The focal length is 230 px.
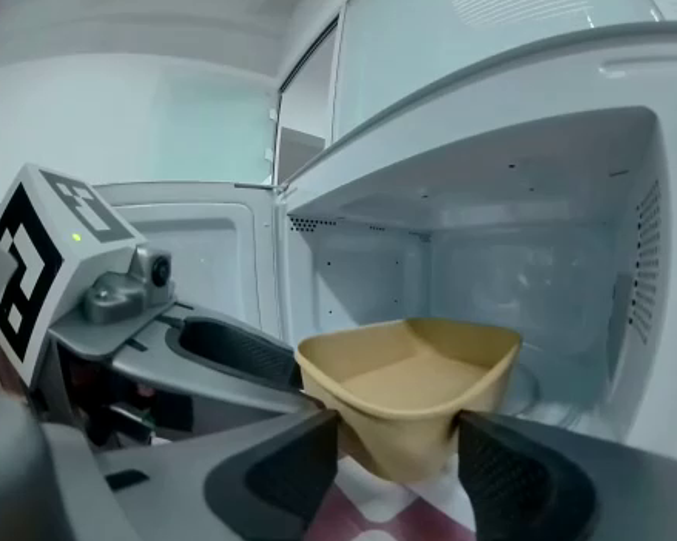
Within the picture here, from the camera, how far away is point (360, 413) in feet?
0.269

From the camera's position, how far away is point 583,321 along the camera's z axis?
18.3 centimetres

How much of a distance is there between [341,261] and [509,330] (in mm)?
220

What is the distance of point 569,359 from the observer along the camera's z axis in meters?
0.188

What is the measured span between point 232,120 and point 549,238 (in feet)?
6.525

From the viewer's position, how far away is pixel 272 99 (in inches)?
66.03

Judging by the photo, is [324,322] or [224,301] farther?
[324,322]

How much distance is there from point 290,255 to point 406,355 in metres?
0.162

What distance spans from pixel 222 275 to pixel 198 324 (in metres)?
0.111

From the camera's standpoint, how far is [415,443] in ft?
0.241

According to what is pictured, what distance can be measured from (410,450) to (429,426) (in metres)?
0.015

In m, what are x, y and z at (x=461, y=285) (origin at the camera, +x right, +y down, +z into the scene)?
(0.201, 0.023, 0.347)

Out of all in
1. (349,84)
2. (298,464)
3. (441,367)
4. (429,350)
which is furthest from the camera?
(349,84)

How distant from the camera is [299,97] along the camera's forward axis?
1753 mm

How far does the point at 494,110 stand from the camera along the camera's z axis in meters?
0.069

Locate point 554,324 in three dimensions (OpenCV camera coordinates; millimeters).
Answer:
(281, 66, 218)

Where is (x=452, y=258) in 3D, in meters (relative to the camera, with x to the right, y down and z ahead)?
(0.189, -0.024, 0.360)

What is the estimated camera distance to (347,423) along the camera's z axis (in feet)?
0.293

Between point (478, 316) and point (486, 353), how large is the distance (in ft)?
0.714

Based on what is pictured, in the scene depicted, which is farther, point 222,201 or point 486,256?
point 486,256

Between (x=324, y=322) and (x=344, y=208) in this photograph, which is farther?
(x=324, y=322)

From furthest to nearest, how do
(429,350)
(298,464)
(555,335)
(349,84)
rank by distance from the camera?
(349,84) > (555,335) > (429,350) > (298,464)

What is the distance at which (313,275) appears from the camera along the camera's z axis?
282 mm
